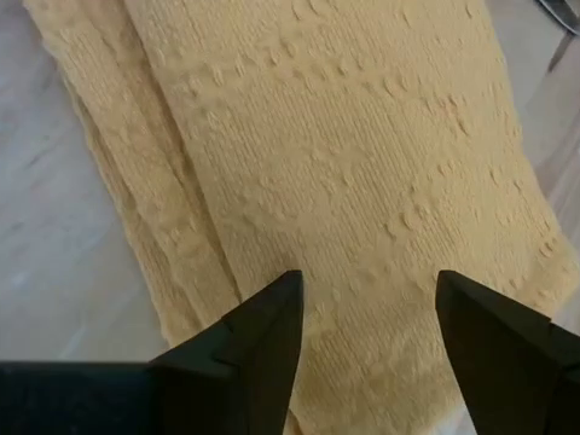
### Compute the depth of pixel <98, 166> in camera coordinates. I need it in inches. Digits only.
4.7

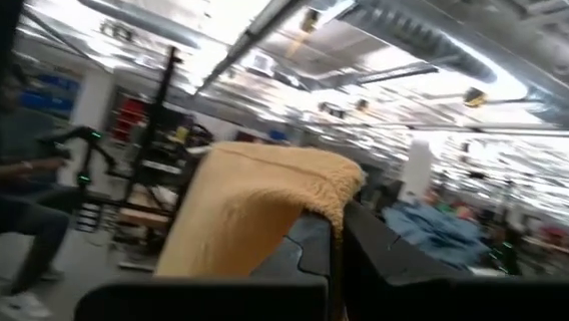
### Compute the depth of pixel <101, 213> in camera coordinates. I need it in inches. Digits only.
92.8

